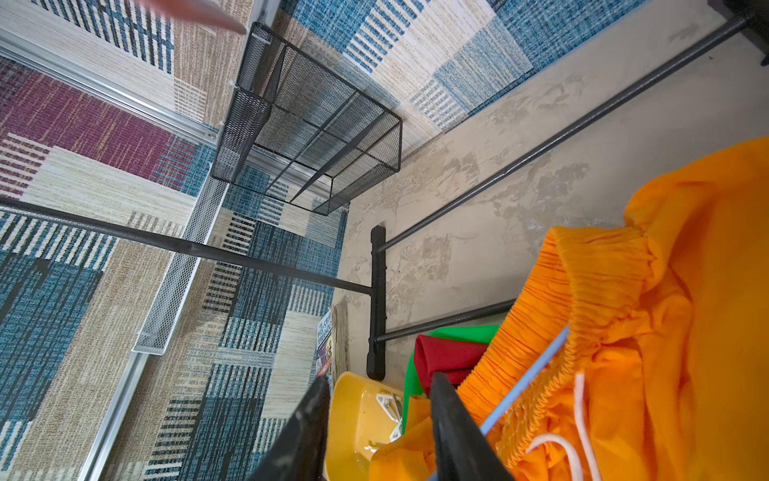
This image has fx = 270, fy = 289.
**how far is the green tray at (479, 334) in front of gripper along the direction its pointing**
164 millimetres

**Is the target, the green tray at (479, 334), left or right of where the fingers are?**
right

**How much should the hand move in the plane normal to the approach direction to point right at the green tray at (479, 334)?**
right 109 millimetres; down 138 millimetres

